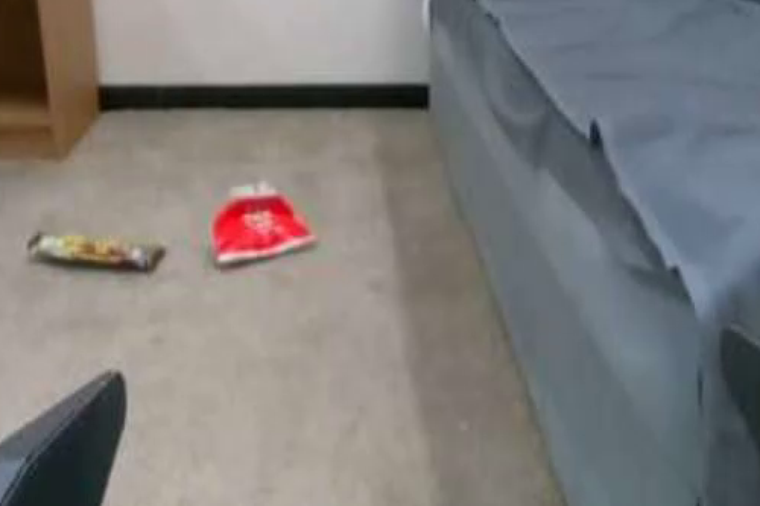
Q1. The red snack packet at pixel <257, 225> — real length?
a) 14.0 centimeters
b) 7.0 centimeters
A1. a) 14.0 centimeters

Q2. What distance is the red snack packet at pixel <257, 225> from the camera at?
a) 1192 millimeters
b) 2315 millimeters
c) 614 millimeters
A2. a) 1192 millimeters

